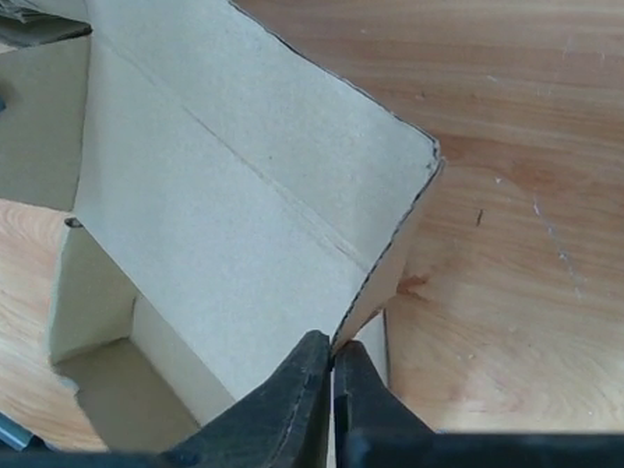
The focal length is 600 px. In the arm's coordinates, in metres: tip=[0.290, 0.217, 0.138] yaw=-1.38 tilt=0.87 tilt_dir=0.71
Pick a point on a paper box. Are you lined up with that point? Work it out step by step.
Paper box: at (242, 179)
Spot straight below the gripper: (494, 276)
Error right in the picture: about -0.053 m
Error up in the picture: about 0.041 m
Picture right, in the arm's axes = (cos(yaw), sin(yaw)) = (cos(-1.38), sin(-1.38)) = (0.190, -0.982)
Picture up, in the arm's axes = (-sin(yaw), cos(yaw)) = (0.982, 0.190)
Move = error right * picture right + error up * picture up = -0.053 * (0.190, -0.982) + 0.041 * (0.982, 0.190) = (0.030, 0.060) m
Target = tip + move = (0.290, 0.217) + (0.030, 0.060) = (0.320, 0.277) m
Length of the move = sqrt(0.030^2 + 0.060^2) = 0.067 m
Lined up (within 0.02 m)? 0.067 >= 0.02, so no
